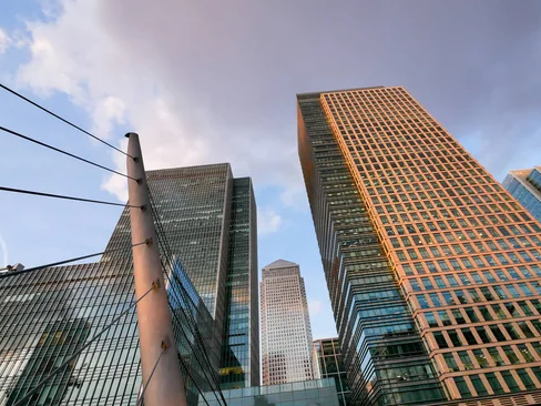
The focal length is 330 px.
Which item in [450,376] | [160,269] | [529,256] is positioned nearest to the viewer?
[160,269]

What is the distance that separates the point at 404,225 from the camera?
227 ft

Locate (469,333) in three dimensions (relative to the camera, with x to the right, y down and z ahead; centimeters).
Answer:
(3196, 2096, 5178)

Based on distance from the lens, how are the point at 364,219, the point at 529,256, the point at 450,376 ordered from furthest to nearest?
the point at 364,219 > the point at 529,256 > the point at 450,376

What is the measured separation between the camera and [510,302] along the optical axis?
178 feet

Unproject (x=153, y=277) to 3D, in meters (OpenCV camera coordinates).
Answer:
(-3.57, 2.32, 10.36)

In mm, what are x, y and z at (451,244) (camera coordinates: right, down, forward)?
(35797, 8292, 64115)

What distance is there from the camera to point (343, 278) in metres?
74.7

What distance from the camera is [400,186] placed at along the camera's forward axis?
77184 millimetres

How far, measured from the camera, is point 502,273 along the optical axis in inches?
2296

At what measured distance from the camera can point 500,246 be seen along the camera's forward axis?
62.3m

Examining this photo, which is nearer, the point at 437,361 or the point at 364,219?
the point at 437,361

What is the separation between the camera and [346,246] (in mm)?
73190

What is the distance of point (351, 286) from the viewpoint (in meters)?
65.5

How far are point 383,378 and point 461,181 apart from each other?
49.3 m

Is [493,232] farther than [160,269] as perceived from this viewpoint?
Yes

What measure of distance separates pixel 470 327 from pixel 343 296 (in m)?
30.4

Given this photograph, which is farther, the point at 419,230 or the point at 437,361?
the point at 419,230

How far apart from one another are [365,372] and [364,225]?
3084 centimetres

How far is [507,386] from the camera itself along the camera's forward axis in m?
46.0

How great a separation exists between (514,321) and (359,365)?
2871 centimetres

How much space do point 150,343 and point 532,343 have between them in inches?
2436

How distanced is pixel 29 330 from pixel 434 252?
237 ft
